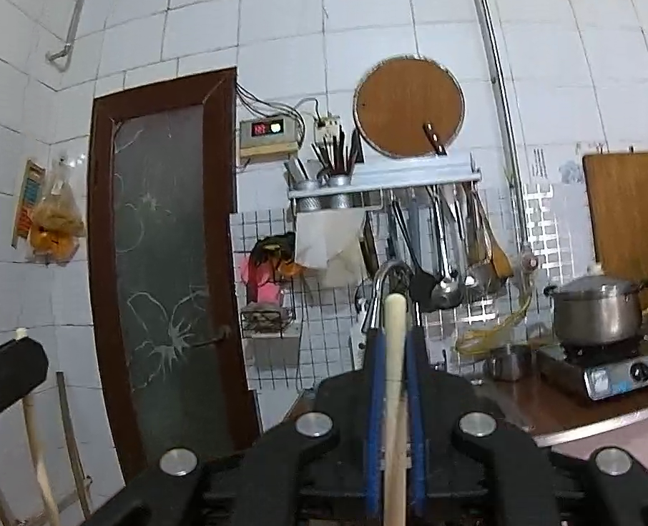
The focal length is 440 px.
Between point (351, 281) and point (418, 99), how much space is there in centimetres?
64.6

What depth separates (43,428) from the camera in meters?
1.401

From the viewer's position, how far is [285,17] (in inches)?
57.82

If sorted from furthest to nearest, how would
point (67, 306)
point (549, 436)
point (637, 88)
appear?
point (67, 306), point (637, 88), point (549, 436)

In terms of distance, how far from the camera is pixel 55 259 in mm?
1575

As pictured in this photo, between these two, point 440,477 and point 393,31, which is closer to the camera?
point 440,477

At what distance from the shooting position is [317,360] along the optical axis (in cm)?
141.2

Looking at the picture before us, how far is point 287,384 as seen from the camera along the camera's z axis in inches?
56.24

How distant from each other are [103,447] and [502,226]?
1753 millimetres

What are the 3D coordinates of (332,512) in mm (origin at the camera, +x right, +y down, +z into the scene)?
(0, 43, 68)

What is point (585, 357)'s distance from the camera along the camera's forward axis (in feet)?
3.017

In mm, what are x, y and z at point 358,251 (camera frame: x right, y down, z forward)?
(99, -32, 1262)

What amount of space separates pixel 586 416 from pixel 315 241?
843mm

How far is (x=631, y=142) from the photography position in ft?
4.194

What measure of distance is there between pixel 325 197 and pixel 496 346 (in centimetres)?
70.3

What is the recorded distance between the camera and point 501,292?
4.289ft

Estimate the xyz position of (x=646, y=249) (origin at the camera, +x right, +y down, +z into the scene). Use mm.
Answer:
(1114, -27, 1237)

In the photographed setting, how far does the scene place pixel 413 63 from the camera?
4.497 feet

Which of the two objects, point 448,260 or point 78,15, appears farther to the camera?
point 78,15

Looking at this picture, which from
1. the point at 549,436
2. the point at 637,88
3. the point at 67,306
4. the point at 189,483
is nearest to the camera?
the point at 189,483

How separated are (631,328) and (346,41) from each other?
1303 millimetres

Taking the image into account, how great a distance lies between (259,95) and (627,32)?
4.886ft
